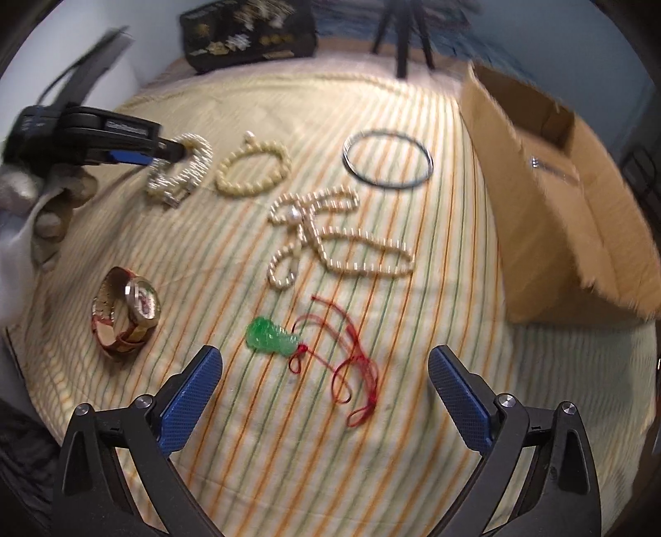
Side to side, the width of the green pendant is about 1.7 centimeters.
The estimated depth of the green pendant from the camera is 12.7 centimeters.
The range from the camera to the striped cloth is 14.8 centimeters.
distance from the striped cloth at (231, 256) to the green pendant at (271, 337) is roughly 5.6 centimeters
